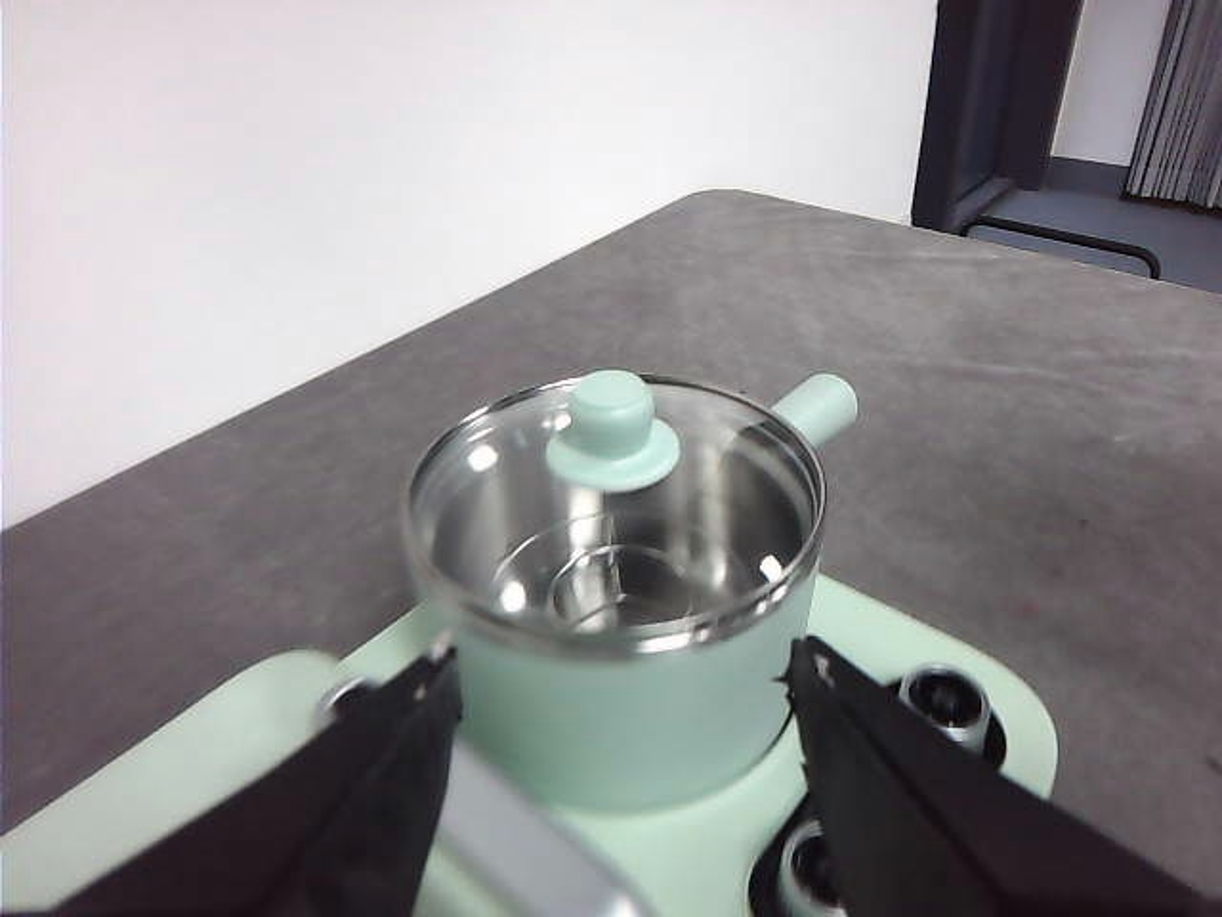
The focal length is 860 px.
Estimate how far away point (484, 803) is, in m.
0.246
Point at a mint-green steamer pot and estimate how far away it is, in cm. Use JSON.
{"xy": [613, 644], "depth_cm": 27.0}
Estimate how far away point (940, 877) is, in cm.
7.6
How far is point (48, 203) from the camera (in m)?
0.510
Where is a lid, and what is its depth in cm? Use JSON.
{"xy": [625, 476], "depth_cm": 30.2}
